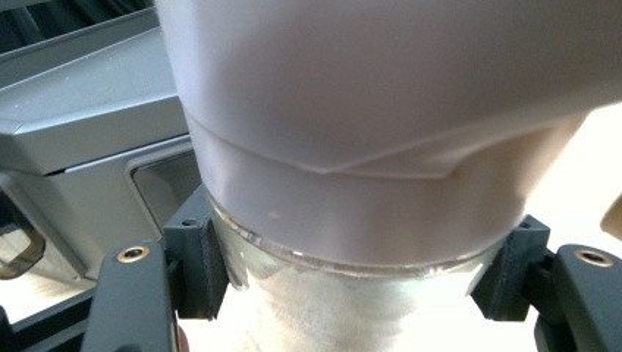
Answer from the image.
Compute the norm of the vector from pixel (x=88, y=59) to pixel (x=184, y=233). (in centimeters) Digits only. 29.3
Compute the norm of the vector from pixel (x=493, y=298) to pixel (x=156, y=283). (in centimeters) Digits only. 7.7
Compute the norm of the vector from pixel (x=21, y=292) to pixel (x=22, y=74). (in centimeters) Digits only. 16.5
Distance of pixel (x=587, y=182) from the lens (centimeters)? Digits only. 29.6
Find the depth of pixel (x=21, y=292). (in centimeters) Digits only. 22.1
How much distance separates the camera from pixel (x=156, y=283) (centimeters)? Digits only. 6.1
